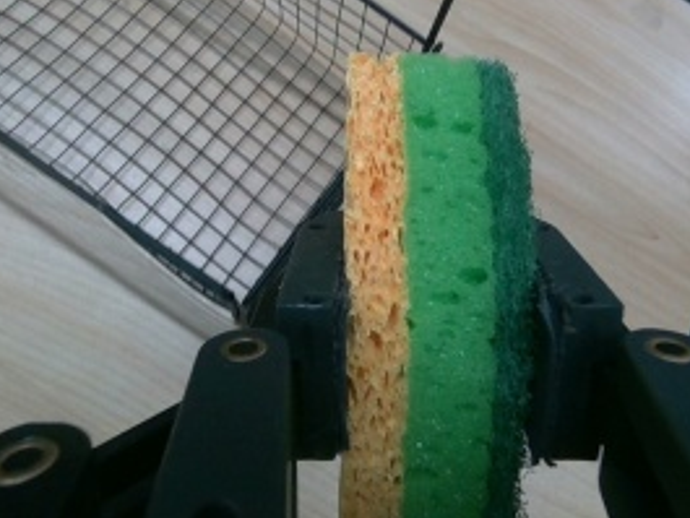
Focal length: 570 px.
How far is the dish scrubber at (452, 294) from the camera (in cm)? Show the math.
Actual span ≈ 2.5 cm
Edges: (349, 293), (528, 295)
Span in the image = √((528 - 349)² + (295 - 293)²) = 179 px
Depth = focal length · actual span / span in the image = 570 · 2.5 / 179 = 8.0 cm
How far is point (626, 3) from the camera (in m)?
0.380
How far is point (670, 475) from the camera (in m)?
0.055
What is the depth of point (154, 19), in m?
0.308
